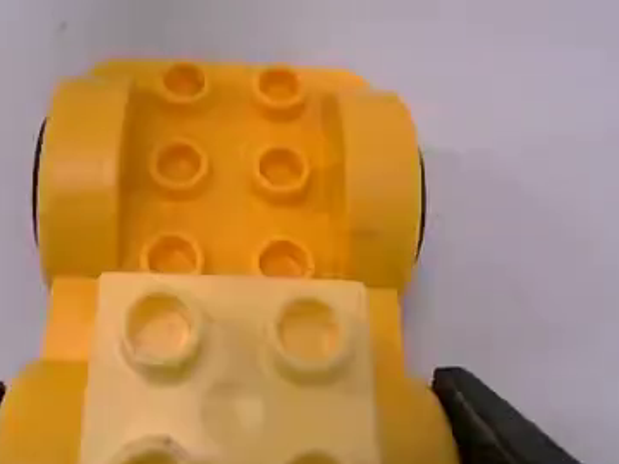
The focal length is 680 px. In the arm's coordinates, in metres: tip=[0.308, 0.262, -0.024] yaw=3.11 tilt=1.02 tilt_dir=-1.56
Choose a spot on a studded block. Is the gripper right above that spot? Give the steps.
Studded block: pixel (229, 435)
Spot straight below the gripper: (225, 413)
Offset right in the picture ≈ 0.002 m
Offset up in the picture ≈ -0.008 m
Picture right, in the arm's axes = (cos(yaw), sin(yaw)) = (cos(3.11), sin(3.11)) = (-1.000, 0.032)
Picture up, in the arm's axes = (-sin(yaw), cos(yaw)) = (-0.032, -1.000)
Move = offset right * picture right + offset up * picture up = 0.002 * (-1.000, 0.032) + (-0.008) * (-0.032, -1.000) = (-0.002, 0.008) m
Target = tip + move = (0.308, 0.262) + (-0.002, 0.008) = (0.306, 0.270) m
Length of the move = sqrt((-0.002)^2 + 0.008^2) = 0.008 m
Lined up (within 0.02 m)? 0.008 < 0.02, so yes
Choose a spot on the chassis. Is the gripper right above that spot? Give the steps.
Chassis: pixel (232, 126)
Spot straight below the gripper: (225, 413)
Offset right in the picture ≈ 0.003 m
Offset up in the picture ≈ 0.038 m
Picture right, in the arm's axes = (cos(yaw), sin(yaw)) = (cos(3.11), sin(3.11)) = (-1.000, 0.032)
Picture up, in the arm's axes = (-sin(yaw), cos(yaw)) = (-0.032, -1.000)
Move = offset right * picture right + offset up * picture up = 0.003 * (-1.000, 0.032) + 0.038 * (-0.032, -1.000) = (-0.004, -0.038) m
Target = tip + move = (0.308, 0.262) + (-0.004, -0.038) = (0.304, 0.224) m
Length of the move = sqrt((-0.004)^2 + (-0.038)^2) = 0.038 m
Lined up (within 0.02 m)? 0.038 >= 0.02, so no
